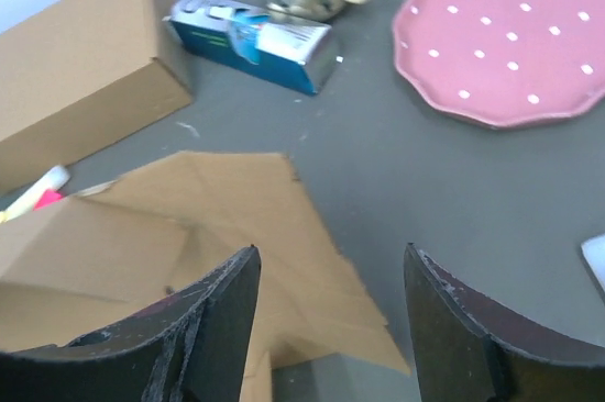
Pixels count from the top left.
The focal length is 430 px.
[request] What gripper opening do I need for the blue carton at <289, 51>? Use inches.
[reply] 2.5 inches
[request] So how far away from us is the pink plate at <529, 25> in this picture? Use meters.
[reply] 0.349 meters
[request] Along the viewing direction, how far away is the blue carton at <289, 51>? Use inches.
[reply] 14.8 inches
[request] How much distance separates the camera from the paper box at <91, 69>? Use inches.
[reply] 16.7 inches
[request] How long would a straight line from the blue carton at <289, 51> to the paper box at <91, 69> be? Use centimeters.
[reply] 20.8 centimeters
